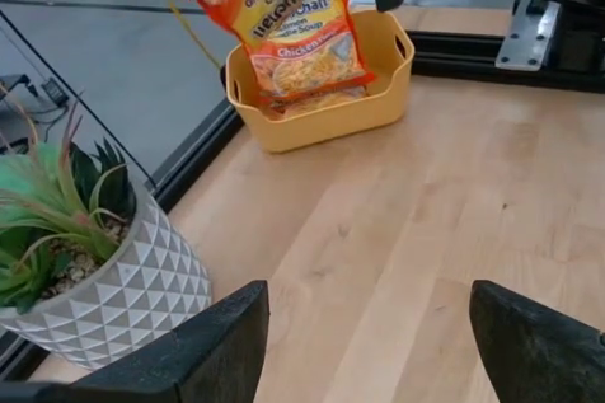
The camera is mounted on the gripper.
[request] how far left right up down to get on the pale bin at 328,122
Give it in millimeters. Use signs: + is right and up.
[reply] -20, 15
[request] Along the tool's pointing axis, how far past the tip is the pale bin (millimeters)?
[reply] 371
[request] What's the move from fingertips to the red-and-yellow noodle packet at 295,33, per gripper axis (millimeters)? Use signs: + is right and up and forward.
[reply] -57, 108, 410
